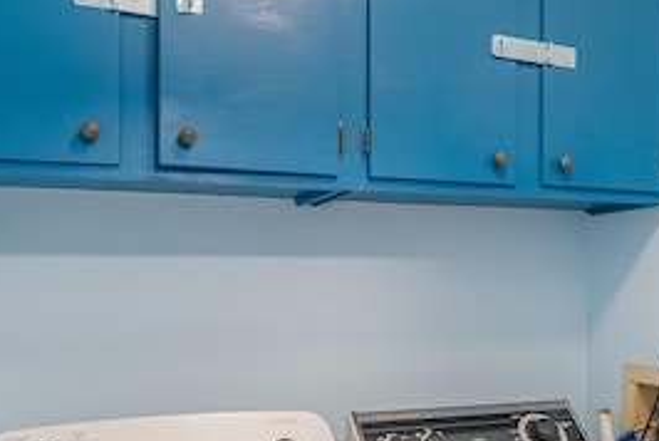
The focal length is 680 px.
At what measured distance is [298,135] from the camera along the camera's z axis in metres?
1.53

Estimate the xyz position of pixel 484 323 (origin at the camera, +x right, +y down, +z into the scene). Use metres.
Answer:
(0.47, 0.32, 2.06)

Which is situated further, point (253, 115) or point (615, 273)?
point (615, 273)

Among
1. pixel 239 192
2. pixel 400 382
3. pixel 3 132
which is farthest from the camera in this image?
pixel 400 382

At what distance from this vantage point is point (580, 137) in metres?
1.84

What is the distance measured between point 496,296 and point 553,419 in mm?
413

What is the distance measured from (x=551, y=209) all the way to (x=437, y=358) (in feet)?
2.02

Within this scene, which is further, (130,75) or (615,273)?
(615,273)

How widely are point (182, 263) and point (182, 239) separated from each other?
0.21 ft

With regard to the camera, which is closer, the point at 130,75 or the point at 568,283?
the point at 130,75

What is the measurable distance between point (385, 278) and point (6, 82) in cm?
110

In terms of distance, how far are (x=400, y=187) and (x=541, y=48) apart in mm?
528

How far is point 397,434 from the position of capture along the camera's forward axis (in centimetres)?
168

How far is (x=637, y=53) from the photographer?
1.93 meters

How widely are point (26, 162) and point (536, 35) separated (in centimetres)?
126

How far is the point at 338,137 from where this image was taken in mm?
1574

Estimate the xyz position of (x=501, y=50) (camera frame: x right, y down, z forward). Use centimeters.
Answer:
(42, -40, 175)

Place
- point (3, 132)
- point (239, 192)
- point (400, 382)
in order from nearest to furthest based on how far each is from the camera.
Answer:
1. point (3, 132)
2. point (239, 192)
3. point (400, 382)

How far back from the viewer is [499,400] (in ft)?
6.72

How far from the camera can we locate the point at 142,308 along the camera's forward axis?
66.7 inches

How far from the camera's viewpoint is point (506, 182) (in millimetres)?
1747

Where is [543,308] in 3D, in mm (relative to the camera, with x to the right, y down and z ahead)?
(672, 289, 2149)

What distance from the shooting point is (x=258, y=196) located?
6.04 ft
